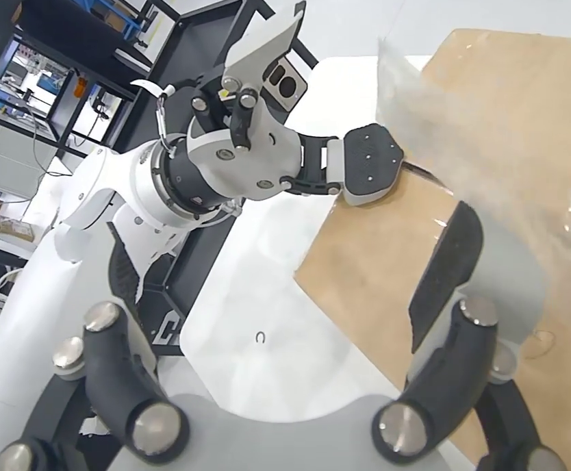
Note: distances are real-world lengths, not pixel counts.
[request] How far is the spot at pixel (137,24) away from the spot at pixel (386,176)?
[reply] Approximately 378.5 centimeters.
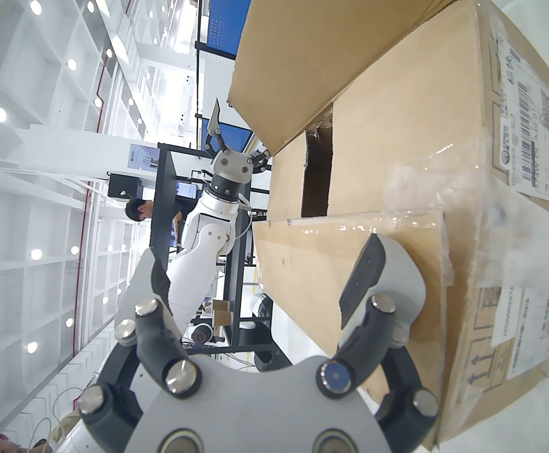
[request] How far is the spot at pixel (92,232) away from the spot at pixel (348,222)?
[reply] Approximately 552.2 centimeters.
